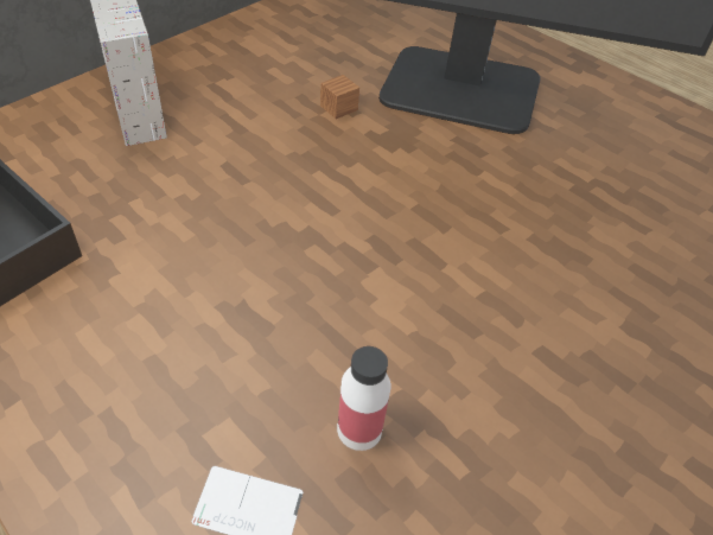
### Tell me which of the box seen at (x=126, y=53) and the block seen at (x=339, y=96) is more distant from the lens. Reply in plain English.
My answer is the block.

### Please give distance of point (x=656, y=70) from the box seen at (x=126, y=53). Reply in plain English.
I'd say 239.8 centimeters.

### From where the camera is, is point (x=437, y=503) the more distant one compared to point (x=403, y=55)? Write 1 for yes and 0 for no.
0

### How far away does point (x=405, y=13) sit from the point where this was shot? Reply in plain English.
Its depth is about 116.5 centimeters.

